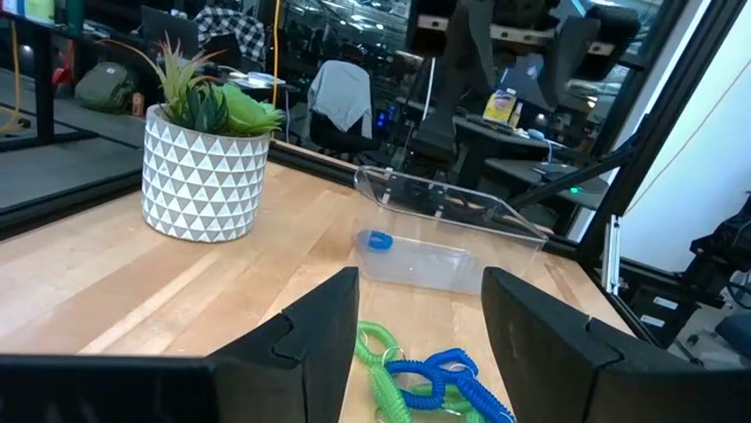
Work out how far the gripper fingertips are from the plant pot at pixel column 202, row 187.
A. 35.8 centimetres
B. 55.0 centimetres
A
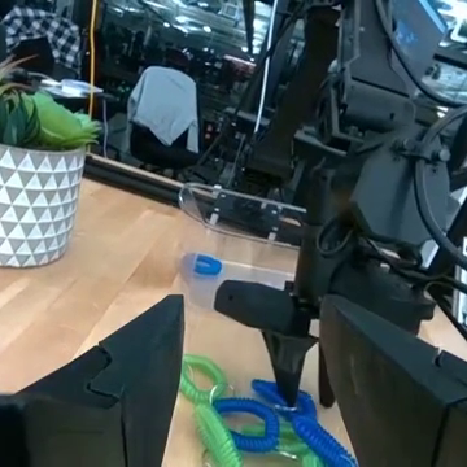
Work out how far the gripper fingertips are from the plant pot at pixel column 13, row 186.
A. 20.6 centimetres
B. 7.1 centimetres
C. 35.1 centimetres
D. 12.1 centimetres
C
